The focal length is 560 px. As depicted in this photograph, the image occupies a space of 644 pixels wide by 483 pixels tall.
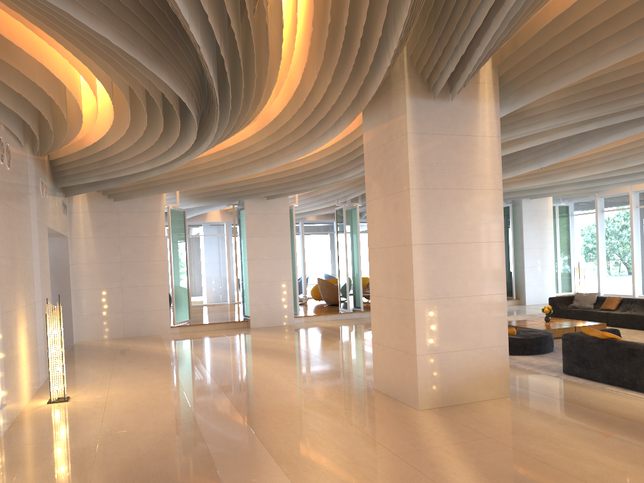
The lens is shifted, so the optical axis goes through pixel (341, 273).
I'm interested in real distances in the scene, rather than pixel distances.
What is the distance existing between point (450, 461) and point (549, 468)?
781 mm

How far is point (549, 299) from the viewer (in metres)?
14.1

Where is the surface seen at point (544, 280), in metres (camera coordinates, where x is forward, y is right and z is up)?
(18.76, 6.83, -0.24)

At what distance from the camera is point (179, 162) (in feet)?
31.8

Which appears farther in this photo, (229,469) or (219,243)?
(219,243)

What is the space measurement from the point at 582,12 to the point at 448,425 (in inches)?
162

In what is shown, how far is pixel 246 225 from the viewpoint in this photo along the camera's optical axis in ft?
50.0

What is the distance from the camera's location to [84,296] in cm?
1408

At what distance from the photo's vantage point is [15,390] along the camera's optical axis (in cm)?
682

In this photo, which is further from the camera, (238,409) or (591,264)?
(591,264)

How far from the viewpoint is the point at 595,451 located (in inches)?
188

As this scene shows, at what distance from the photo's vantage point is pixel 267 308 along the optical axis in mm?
15438

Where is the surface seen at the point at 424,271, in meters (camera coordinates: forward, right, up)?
(6.32, 0.95, 0.03)

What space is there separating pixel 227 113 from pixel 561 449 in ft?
18.0

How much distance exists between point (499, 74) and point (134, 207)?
10727 millimetres

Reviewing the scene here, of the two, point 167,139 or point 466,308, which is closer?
point 466,308

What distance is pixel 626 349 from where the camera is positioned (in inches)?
266

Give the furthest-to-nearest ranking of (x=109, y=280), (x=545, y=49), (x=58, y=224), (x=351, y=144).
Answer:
1. (x=109, y=280)
2. (x=58, y=224)
3. (x=351, y=144)
4. (x=545, y=49)

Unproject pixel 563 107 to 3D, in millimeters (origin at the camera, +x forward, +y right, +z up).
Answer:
(7557, 3006, 2247)

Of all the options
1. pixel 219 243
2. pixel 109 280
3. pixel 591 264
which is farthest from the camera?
pixel 219 243

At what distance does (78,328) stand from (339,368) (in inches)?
327

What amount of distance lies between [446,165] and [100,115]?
5.91 m

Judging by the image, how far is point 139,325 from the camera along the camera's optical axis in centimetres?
1454
